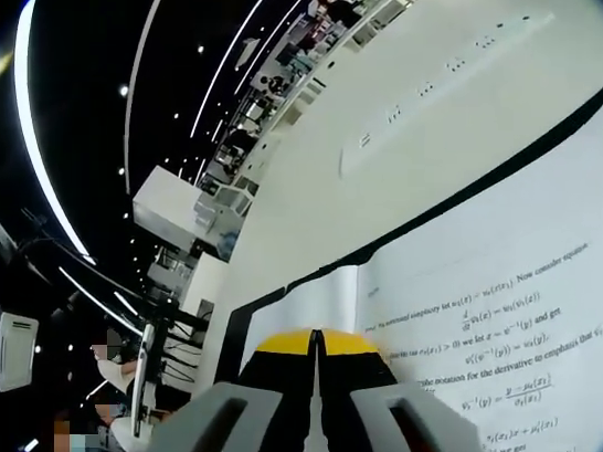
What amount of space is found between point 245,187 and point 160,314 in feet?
9.069

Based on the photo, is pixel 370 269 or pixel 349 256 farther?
pixel 349 256

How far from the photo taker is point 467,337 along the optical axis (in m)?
0.058

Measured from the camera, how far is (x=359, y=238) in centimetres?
16.4

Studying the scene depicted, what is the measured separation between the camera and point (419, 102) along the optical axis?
17.2cm

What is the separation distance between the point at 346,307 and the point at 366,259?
0.037m

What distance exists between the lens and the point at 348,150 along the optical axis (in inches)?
10.23

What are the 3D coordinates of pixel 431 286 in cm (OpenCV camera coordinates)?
(5.2, 2.5, 8.1)

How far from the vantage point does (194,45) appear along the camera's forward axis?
8.937ft

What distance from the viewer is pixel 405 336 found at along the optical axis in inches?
3.13

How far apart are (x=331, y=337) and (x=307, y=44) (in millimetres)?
5110

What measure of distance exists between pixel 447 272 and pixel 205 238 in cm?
431.3

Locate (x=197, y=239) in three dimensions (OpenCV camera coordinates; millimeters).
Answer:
(-1935, 241, 4013)

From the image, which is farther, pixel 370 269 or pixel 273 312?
pixel 273 312

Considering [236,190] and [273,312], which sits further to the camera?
[236,190]

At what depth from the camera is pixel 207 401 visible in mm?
47

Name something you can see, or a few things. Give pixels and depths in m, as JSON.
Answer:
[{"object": "printed page", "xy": [501, 312], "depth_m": 0.051}]

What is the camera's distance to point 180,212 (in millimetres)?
3984
